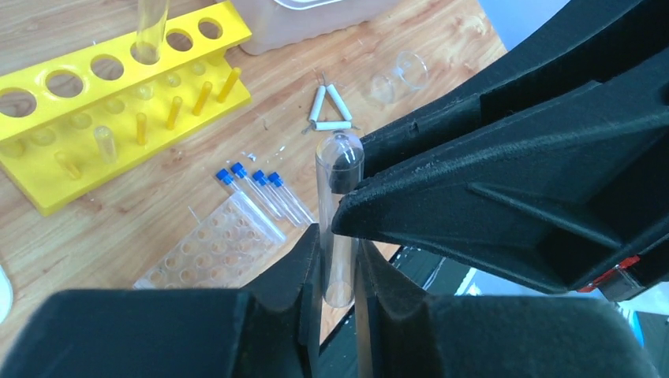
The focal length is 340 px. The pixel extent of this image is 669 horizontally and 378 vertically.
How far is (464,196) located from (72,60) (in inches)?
11.96

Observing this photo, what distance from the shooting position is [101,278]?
0.312m

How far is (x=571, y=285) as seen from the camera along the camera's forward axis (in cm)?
10.6

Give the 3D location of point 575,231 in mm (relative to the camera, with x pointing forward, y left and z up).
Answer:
(94, -65, -11)

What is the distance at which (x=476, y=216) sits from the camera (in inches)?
3.78

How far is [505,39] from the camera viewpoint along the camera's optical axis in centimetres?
78.9

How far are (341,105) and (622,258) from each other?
408 millimetres

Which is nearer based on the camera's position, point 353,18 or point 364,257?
point 364,257

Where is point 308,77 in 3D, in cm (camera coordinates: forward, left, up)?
(46.6, 4.3, 15.8)

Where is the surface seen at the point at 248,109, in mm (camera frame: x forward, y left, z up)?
(415, 112, 102)

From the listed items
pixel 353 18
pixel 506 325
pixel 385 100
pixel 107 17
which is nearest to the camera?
pixel 506 325

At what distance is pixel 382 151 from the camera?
0.317 ft

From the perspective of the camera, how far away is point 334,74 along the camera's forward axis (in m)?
0.489

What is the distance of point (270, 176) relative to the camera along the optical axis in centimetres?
40.4

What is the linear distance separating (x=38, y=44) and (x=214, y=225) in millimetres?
237

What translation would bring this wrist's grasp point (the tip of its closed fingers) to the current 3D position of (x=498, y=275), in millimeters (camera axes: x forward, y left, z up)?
(-43, -50, -7)

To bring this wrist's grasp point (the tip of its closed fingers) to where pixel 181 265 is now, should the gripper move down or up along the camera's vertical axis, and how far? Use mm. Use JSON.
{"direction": "down", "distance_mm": 56}

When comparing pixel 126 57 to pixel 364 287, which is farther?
pixel 126 57

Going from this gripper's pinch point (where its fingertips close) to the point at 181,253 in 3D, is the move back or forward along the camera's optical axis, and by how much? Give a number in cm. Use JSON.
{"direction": "forward", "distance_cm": 19.7}

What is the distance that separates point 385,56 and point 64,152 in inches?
17.44

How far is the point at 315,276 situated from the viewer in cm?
9.6

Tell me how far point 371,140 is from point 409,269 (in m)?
0.429

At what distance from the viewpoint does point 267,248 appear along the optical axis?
39.2cm

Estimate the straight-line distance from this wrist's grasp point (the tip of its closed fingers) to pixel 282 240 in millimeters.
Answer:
265

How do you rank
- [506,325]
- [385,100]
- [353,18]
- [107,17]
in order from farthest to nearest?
[385,100] > [353,18] > [107,17] > [506,325]

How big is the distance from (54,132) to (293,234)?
0.251 meters
